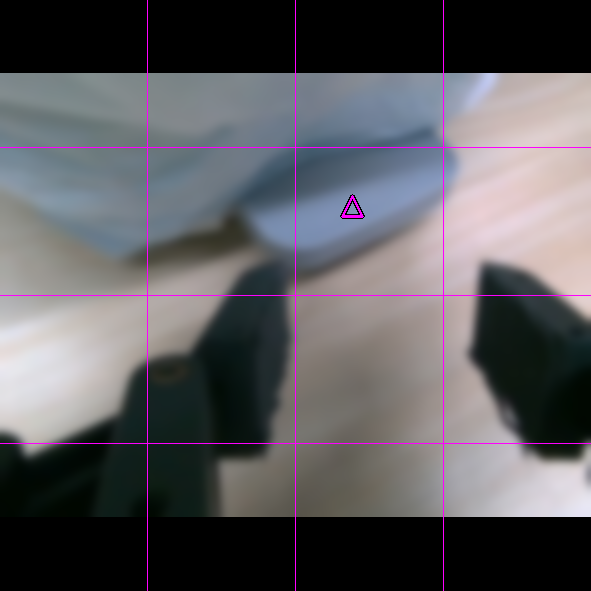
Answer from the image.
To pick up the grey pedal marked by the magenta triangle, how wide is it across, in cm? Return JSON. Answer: {"result_cm": 2.8}
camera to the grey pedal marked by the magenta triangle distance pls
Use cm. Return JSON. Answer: {"result_cm": 12.3}
